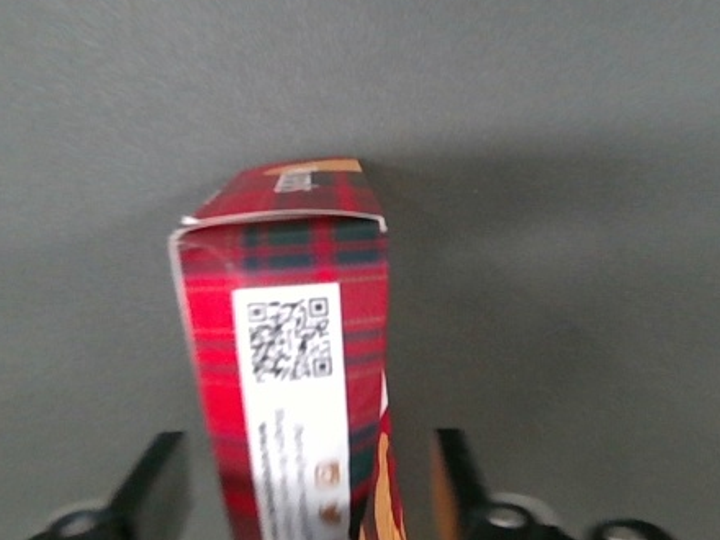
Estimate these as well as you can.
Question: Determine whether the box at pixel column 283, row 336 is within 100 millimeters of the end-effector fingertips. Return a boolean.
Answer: true

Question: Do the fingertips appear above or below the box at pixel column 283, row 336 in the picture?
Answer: below

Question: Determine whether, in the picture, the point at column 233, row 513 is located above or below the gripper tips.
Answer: below

